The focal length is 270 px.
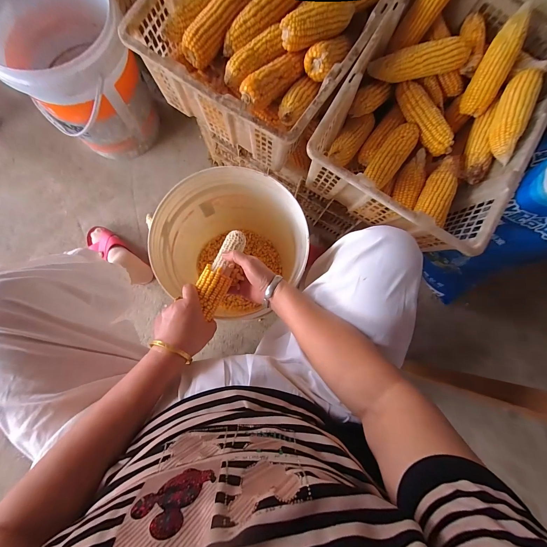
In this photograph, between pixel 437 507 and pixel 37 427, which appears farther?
pixel 37 427

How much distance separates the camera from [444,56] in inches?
19.45

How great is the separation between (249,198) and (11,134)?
825 mm

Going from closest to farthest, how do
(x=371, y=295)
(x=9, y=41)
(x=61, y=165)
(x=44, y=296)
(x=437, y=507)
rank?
(x=437, y=507) → (x=371, y=295) → (x=44, y=296) → (x=9, y=41) → (x=61, y=165)

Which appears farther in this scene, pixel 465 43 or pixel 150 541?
pixel 465 43

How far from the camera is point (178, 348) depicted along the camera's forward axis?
37.4 cm

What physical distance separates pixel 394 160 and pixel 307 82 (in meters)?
0.220

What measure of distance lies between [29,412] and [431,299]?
104.7cm

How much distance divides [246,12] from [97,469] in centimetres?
70.3

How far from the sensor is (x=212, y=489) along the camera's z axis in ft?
0.653

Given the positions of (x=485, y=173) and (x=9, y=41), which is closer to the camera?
(x=485, y=173)

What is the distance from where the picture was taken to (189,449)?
0.849 feet

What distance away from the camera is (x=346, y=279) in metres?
0.416

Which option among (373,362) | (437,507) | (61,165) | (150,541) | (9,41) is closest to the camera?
(150,541)

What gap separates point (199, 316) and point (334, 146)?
445 mm

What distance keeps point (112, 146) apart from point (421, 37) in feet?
2.701

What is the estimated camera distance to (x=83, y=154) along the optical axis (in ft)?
2.751

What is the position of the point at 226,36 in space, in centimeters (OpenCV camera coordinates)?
(-8.3, -41.9, 47.0)

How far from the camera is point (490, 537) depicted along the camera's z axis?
162 mm

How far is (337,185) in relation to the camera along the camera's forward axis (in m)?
0.513

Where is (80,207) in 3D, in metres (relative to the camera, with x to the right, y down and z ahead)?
(-0.612, -0.210, 0.844)

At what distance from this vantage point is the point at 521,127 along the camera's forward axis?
48.0cm

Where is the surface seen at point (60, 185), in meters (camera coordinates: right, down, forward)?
(-0.673, -0.278, 0.843)
